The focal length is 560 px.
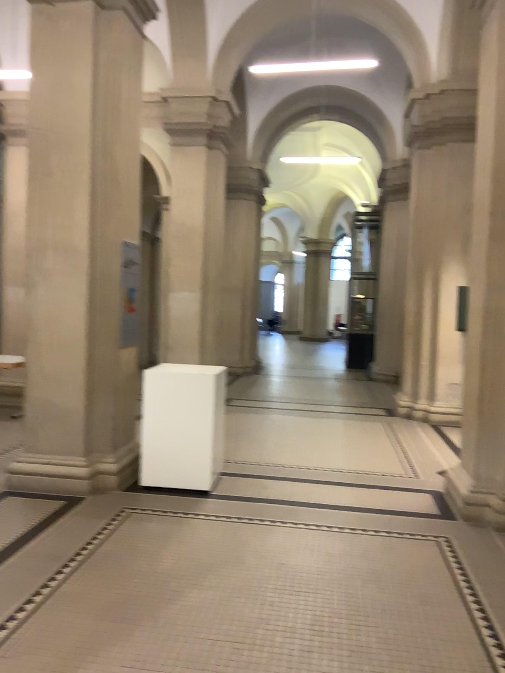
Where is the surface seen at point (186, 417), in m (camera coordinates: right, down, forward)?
(-0.54, 0.73, 4.63)

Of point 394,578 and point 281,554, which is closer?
point 394,578

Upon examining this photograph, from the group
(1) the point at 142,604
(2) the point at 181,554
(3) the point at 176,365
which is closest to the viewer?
(1) the point at 142,604

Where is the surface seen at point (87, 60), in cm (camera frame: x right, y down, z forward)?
(-131, -214, 445)

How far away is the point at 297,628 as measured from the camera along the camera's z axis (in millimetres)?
2695

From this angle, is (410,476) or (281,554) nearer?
(281,554)

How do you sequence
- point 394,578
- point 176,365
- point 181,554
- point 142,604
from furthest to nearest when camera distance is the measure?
point 176,365 > point 181,554 > point 394,578 > point 142,604

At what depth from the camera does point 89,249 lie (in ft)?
14.8

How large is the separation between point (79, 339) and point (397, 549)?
113 inches

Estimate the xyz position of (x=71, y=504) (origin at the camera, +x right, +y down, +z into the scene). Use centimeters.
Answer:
(-136, 132, 421)

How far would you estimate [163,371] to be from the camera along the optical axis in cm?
467

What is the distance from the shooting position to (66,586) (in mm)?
3035

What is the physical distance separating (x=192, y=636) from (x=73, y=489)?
217cm

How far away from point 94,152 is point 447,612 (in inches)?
158

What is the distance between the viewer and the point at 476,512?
13.7 ft

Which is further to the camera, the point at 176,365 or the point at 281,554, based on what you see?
the point at 176,365

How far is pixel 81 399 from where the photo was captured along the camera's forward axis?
4.58 meters

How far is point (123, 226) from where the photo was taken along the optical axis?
478 cm

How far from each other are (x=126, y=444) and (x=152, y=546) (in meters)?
1.50

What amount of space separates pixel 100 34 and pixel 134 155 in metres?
0.95

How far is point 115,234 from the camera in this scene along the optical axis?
472 centimetres

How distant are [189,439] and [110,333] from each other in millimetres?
1113

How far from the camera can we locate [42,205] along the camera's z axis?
455 cm
